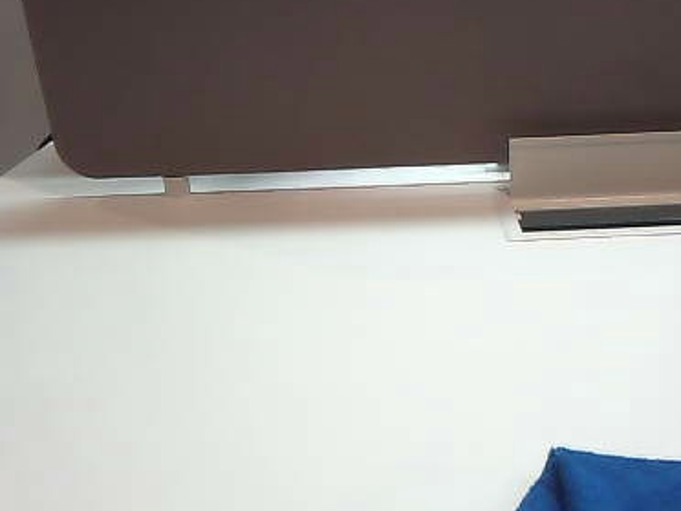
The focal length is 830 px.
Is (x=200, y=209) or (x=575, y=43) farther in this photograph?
(x=200, y=209)

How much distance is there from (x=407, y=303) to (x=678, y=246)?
9.11 inches

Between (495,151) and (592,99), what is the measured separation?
0.337ft

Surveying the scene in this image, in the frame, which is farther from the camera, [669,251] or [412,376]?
[669,251]

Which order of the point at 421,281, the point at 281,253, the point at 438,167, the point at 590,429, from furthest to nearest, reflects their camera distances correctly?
the point at 438,167
the point at 281,253
the point at 421,281
the point at 590,429

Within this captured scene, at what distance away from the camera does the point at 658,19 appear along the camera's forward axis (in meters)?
0.727

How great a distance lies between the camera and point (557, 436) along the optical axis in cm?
41.1

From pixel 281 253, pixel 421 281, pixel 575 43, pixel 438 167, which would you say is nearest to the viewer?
pixel 421 281

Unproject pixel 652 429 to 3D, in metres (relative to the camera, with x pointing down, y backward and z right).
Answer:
(0.089, -0.409, 0.159)

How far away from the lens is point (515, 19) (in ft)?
2.423

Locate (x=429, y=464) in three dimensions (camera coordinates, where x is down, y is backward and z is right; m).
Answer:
(0.102, -0.403, 0.043)

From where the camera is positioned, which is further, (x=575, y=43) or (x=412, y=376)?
(x=575, y=43)

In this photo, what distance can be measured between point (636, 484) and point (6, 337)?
16.57 inches

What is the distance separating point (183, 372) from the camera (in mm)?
512

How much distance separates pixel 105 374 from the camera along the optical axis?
0.521 meters

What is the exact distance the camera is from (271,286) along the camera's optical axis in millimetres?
625

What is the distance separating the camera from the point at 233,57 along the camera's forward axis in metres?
0.780

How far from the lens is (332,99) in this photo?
78.8cm

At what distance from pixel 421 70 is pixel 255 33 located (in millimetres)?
153

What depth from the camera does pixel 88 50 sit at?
79.2cm

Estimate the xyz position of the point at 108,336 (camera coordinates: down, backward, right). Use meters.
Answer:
(0.053, -0.571, -0.151)

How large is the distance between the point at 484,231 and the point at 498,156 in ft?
0.428

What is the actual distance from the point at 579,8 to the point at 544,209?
0.598ft
